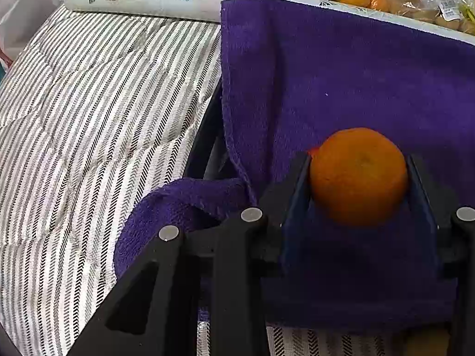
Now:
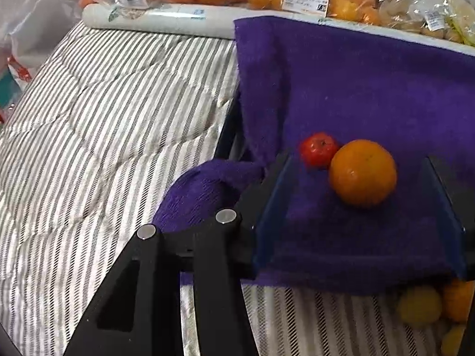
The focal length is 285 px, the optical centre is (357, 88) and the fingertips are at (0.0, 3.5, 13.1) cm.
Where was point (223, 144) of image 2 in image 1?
[197, 152]
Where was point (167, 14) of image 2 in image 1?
out of view
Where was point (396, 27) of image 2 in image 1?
[407, 15]
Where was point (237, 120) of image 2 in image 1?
[217, 123]
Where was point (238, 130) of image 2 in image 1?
[218, 135]
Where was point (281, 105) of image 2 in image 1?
[272, 101]
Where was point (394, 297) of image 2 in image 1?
[400, 341]
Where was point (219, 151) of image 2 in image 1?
[192, 162]
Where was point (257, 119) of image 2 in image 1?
[241, 123]
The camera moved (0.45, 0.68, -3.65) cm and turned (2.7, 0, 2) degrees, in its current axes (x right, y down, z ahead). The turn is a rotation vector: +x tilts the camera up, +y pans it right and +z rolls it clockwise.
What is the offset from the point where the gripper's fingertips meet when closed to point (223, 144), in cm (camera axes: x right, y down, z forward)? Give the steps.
Same point in image 1: (197, 152)
Lens distortion: too large to triangulate
Depth ≈ 14.4 cm
Right of the camera ≈ -7.5 cm
Down from the camera ≈ 3.1 cm
From the fingertips = (right, down, depth) − fingertips = (-7.5, 3.1, 14.4) − (0.0, 3.5, 13.1) = (-7.5, -0.4, 1.3) cm
If I closed now, would that point be between the fingertips? no
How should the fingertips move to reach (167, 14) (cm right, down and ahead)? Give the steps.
Same point in image 1: out of view, so can't triangulate
Depth ≈ 24.0 cm
Right of the camera ≈ -19.7 cm
Down from the camera ≈ -7.7 cm
From the fingertips = (right, down, depth) − fingertips = (-19.7, -7.7, 24.0) − (0.0, 3.5, 13.1) = (-19.7, -11.2, 10.9) cm
If I closed now, would that point be between the fingertips? no
